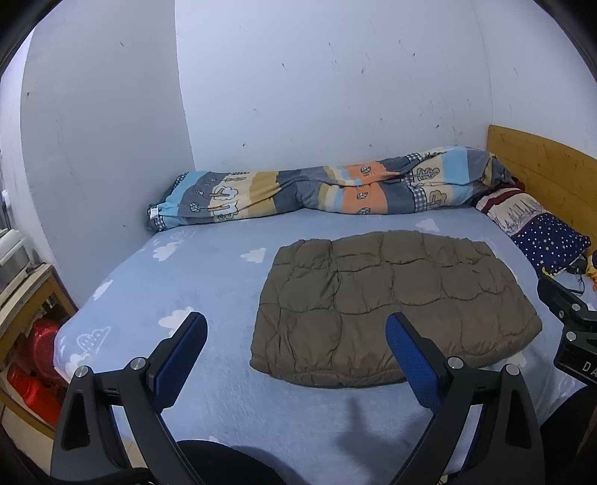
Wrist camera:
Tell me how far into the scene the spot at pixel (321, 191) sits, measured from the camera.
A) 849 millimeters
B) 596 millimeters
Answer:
A)
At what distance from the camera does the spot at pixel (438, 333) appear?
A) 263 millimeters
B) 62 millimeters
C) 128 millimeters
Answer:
A)
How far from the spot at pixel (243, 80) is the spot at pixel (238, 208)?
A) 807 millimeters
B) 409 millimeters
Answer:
A)
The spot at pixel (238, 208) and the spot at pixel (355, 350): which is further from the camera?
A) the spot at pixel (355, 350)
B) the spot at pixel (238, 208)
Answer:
B)
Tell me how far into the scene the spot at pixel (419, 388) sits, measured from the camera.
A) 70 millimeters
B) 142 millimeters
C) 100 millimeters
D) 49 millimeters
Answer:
A)
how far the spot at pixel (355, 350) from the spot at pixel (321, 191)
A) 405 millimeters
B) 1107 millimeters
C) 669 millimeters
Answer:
C)
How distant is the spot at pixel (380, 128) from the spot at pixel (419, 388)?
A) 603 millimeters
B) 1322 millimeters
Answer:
B)
